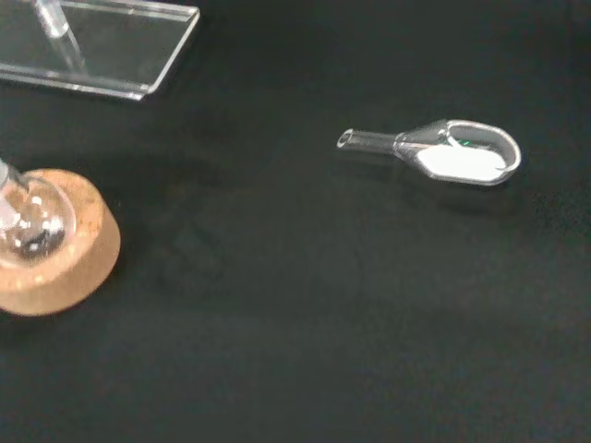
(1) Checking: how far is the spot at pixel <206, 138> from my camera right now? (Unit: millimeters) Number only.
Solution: 372
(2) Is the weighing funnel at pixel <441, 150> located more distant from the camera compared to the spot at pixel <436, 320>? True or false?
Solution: True
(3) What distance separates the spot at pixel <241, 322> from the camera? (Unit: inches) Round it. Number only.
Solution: 12
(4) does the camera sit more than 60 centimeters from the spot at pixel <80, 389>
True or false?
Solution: False
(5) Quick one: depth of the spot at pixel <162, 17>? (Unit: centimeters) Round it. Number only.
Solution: 44
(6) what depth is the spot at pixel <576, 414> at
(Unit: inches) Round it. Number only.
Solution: 10
